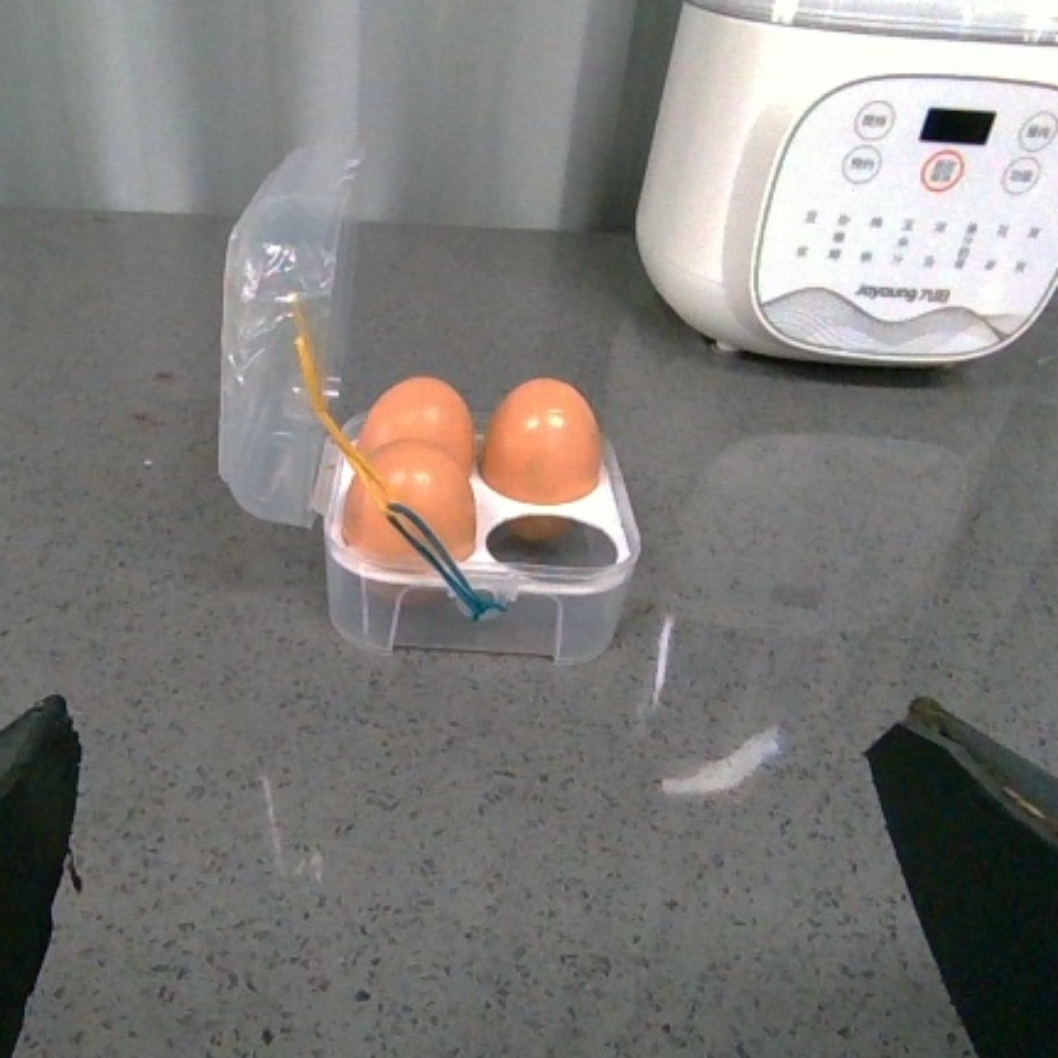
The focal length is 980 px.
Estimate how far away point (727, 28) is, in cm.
46.4
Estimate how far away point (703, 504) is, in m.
0.402
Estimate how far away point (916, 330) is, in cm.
47.8
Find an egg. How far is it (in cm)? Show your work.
Position in the image: (420, 408)
Edge pixels: (370, 407), (471, 430)
Size in pixels = sqrt((471 - 370)^2 + (430 - 407)^2) = 104 px
Actual size ≈ 3.5 cm
Depth = focal length * actual size / size in pixels = 980 * 3.5 / 104 = 33.0 cm
